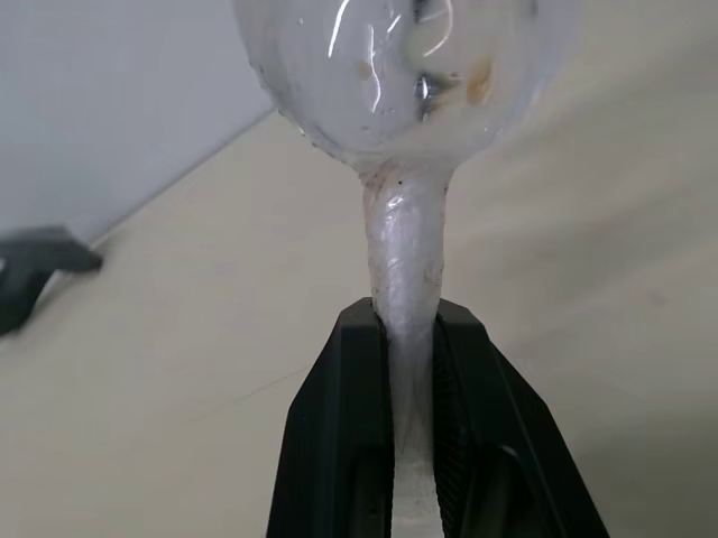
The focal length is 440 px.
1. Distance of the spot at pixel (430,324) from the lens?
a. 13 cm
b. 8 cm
b.
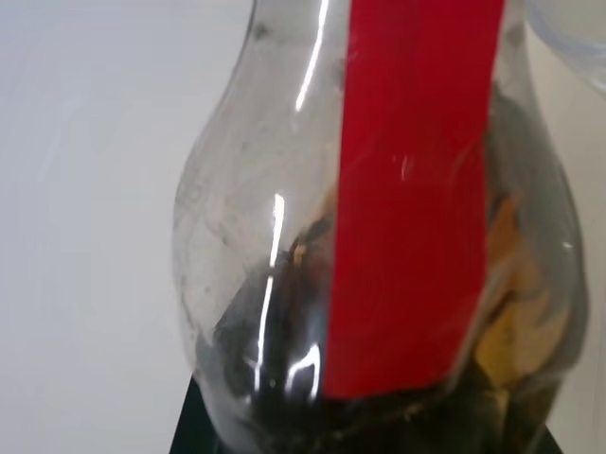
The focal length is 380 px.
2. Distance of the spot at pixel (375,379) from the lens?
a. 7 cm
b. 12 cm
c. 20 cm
a.
